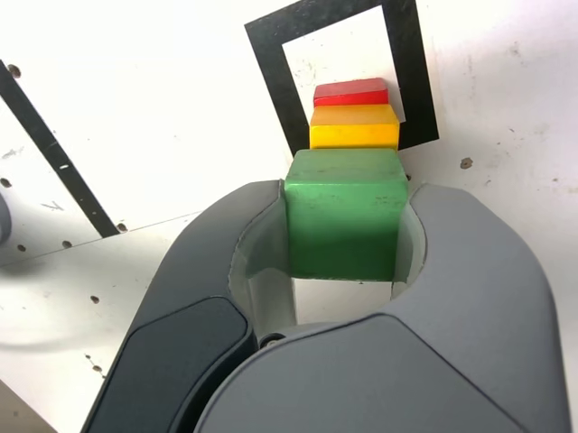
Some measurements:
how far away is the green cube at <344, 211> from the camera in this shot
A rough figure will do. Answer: 11 centimeters
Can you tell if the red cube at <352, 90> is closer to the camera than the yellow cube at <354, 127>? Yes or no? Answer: no
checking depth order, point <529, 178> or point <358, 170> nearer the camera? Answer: point <358, 170>
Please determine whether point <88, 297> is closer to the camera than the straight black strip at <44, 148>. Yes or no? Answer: no
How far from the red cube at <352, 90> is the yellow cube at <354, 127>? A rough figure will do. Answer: 5 centimeters
